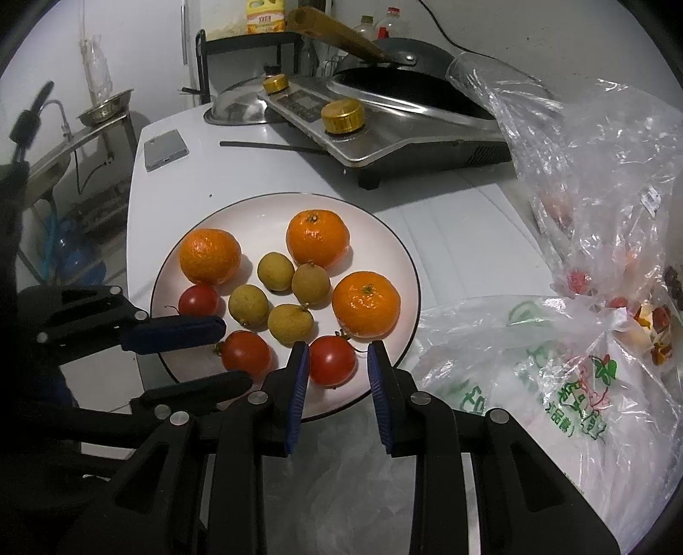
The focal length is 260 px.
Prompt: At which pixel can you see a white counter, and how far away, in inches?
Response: x=448, y=222, 10.0 in

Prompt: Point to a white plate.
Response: x=264, y=222

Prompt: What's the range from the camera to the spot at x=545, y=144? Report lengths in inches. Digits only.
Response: 9.0

